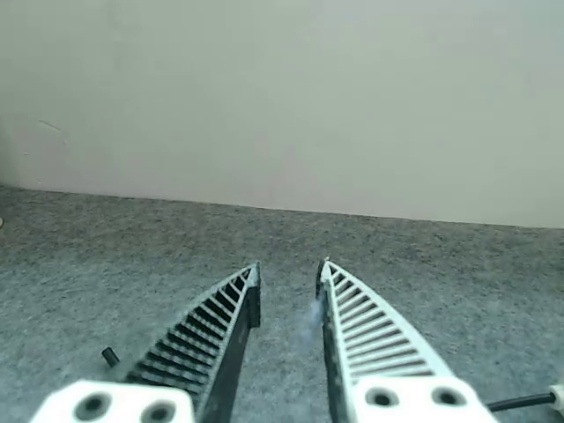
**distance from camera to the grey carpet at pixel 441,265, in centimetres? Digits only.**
30.9

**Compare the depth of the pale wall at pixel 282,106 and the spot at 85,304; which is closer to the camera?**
spot at 85,304

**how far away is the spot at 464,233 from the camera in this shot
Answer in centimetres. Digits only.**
35.0

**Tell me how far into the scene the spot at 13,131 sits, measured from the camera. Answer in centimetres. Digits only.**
40.8

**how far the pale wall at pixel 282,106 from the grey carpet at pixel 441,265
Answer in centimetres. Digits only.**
18.6

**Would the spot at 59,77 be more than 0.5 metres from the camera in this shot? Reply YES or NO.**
NO.

